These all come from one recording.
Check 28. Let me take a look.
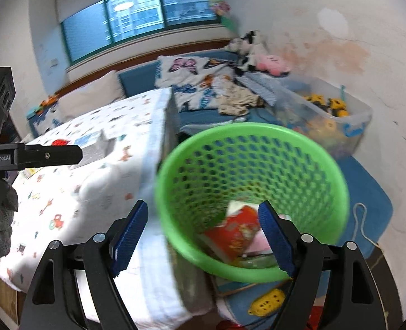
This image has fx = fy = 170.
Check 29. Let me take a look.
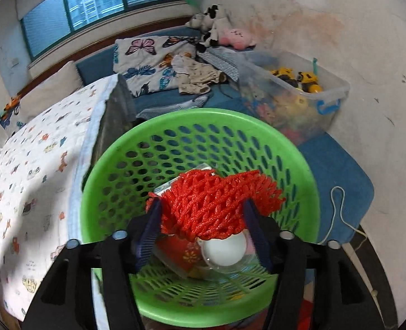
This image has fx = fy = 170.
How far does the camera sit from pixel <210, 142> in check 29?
approx. 11.2 in
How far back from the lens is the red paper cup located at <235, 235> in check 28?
approx. 11.3 in
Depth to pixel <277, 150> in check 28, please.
approx. 12.3 in
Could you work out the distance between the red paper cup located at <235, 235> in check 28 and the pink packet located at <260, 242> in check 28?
approx. 2.0 in
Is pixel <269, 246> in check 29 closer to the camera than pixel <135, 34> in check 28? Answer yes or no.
yes
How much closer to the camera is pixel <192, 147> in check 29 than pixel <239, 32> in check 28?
40.2 in
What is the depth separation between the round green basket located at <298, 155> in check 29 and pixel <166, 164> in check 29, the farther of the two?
approx. 4.8 in
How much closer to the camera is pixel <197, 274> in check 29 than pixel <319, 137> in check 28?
11.0 in
